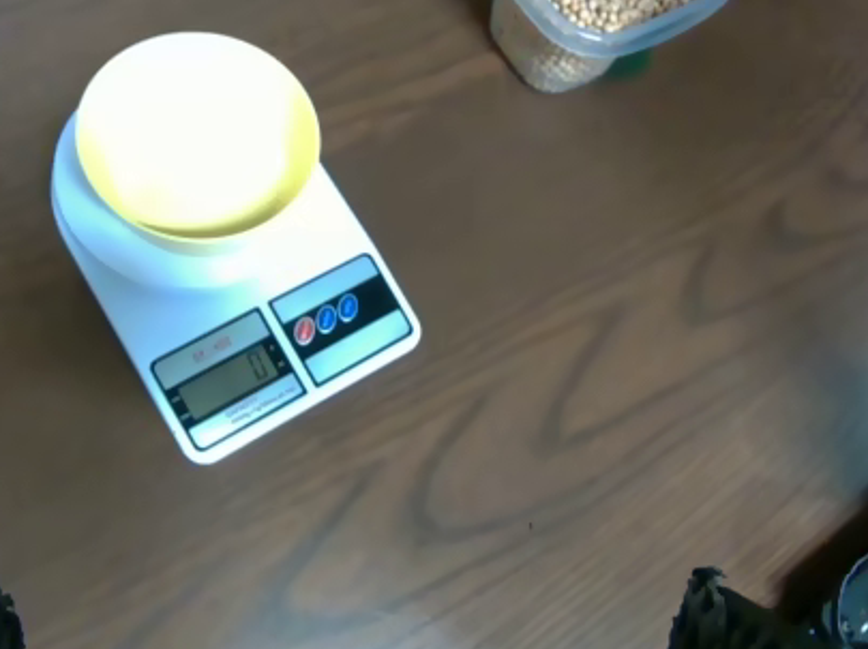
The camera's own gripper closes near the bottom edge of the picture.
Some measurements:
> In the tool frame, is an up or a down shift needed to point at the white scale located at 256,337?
Down.
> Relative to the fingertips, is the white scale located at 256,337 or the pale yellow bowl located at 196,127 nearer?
The white scale.
